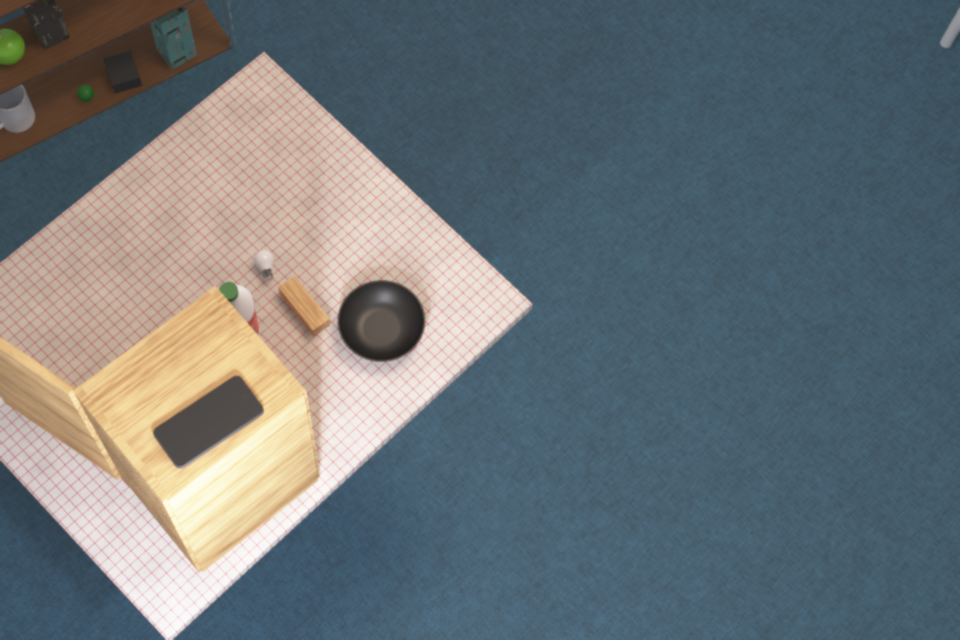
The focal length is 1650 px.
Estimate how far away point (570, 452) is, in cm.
367.2
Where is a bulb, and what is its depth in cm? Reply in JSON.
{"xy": [264, 264], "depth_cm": 280.1}
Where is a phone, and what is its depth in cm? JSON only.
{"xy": [208, 422], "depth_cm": 226.9}
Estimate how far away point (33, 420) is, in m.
2.686
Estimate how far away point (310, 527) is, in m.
3.583
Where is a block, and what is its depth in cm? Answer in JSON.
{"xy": [304, 306], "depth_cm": 277.4}
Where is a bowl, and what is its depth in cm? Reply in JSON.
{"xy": [381, 321], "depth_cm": 279.8}
